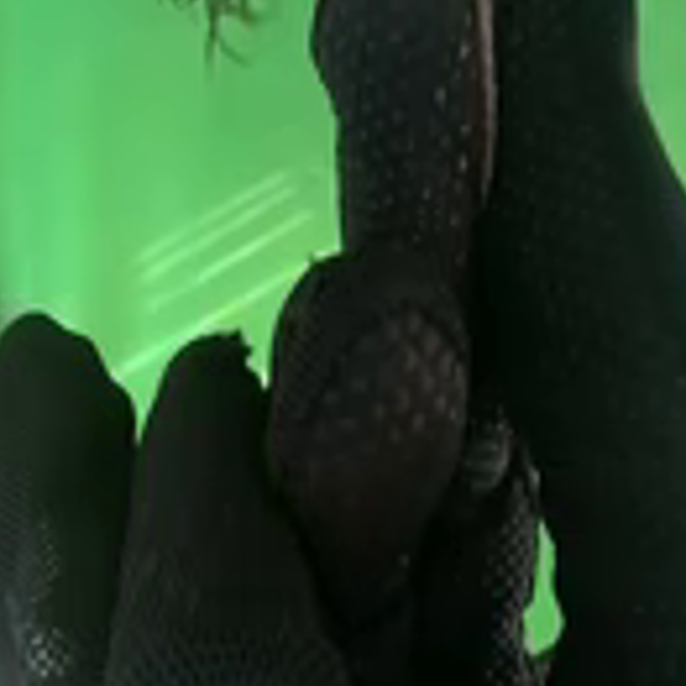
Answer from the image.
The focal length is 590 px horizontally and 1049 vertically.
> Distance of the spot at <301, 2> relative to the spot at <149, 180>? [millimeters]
359
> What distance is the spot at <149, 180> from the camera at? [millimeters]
1165
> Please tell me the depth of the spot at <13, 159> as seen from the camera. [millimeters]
1139
